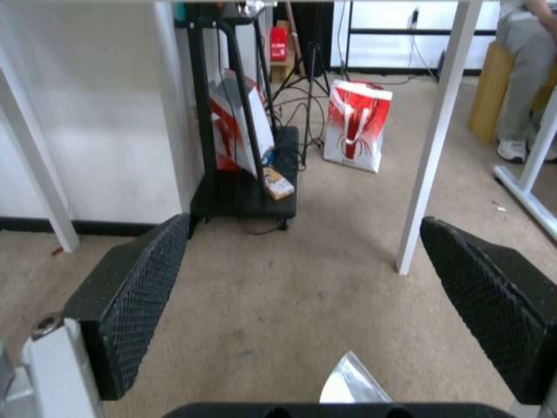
What depth does the camera see the bag at x=351, y=383 at?
=> 41.9cm
So how far away from us is the black rack at x=243, y=191 in this picture?
=> 118.1cm
How far into the scene is pixel x=155, y=189, counting from the camera?
=> 101.2cm
